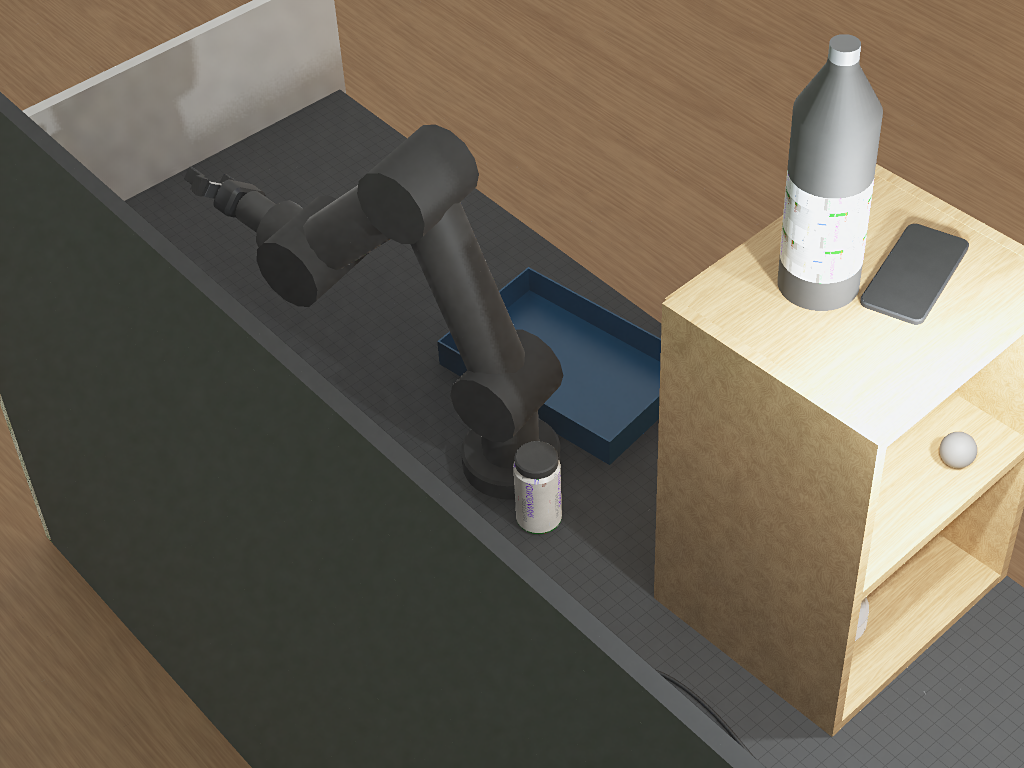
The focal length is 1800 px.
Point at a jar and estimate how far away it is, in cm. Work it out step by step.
Pixel: (537, 487)
Opposite edges: (514, 488), (560, 486)
Apparent size = sqrt((560 - 514)**2 + (488 - 486)**2) = 46 px
Physical size ~ 5.9 cm
Depth = focal length * physical size / apparent size = 1800 * 5.9 / 46 = 230.9 cm
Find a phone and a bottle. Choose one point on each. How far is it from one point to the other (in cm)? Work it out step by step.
Phone: pixel (914, 274), depth ~ 193.7 cm
Bottle: pixel (829, 182), depth ~ 179.0 cm
Difference in the image plane ~ 14.4 cm
Depth difference = 193.7 - 179.0 = 14.7 cm
Total distance = sqrt(difference in the image plane**2 + depth difference**2) = sqrt(14.4**2 + 14.7**2) = 20.6 cm
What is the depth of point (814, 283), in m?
1.89
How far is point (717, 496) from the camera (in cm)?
205.5
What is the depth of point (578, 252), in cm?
371.3
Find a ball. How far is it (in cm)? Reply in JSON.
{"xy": [958, 449], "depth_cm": 205.4}
